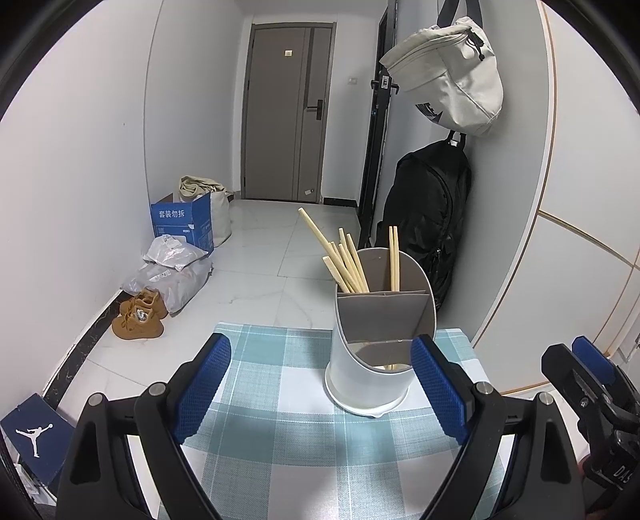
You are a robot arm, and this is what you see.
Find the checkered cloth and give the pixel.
(x=279, y=420)

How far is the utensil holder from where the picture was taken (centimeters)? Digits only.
23.3

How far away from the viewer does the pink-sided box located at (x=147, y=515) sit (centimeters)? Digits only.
Not in frame.

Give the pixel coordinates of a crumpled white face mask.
Not in view.

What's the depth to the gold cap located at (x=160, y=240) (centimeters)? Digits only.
Gold cap not visible.

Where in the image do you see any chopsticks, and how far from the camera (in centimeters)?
(x=352, y=262), 25.8 cm

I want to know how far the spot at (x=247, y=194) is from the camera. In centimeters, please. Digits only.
254.5

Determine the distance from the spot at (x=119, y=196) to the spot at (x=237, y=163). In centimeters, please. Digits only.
168.0

